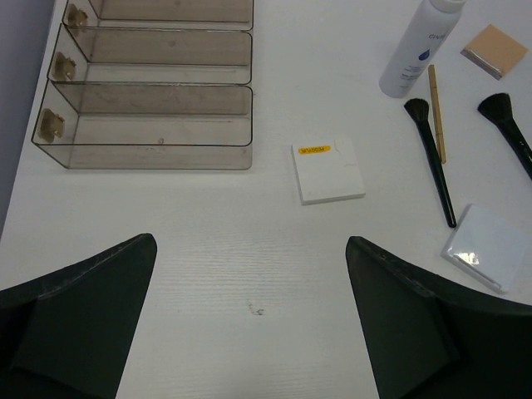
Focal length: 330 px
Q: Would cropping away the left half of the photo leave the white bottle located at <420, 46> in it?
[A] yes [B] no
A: A
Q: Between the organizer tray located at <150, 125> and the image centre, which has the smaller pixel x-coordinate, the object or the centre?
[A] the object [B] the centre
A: A
